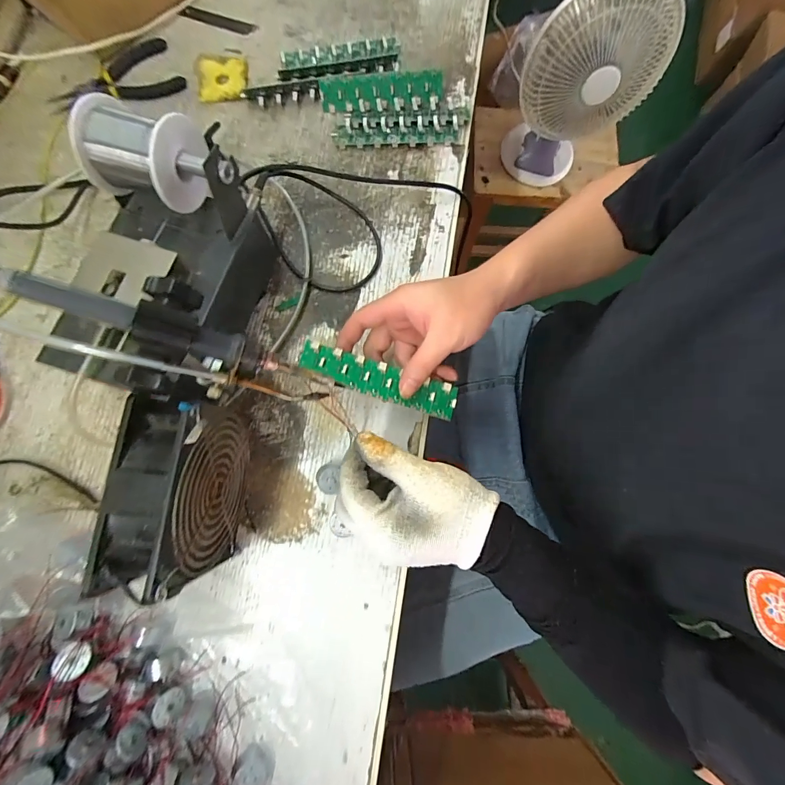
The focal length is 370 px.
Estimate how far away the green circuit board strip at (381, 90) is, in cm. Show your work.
Opposite edges: (319, 94), (443, 88)
Real size: about 14.0 cm
Size in pixels = sqrt((443 - 319)^2 + (94 - 88)^2) = 124 px
Distance = focal length * real size / size in pixels = 370 * 14.0 / 124 = 41.8 cm
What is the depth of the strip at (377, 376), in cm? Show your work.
Opposite edges: (299, 353), (455, 405)
Real size: about 14.1 cm
Size in pixels = sqrt((455 - 299)^2 + (405 - 353)^2) = 164 px
Distance = focal length * real size / size in pixels = 370 * 14.1 / 164 = 31.8 cm
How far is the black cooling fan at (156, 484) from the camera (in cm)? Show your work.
Opposite edges: (204, 403), (154, 603)
Real size: about 15.5 cm
Size in pixels = sqrt((204 - 154)^2 + (603 - 403)^2) = 206 px
Distance = focal length * real size / size in pixels = 370 * 15.5 / 206 = 27.8 cm
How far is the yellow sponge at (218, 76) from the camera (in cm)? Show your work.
Opposite edges: (194, 72), (248, 72)
Real size: about 6.4 cm
Size in pixels = 248 - 194 = 54 px
Distance = focal length * real size / size in pixels = 370 * 6.4 / 54 = 43.9 cm
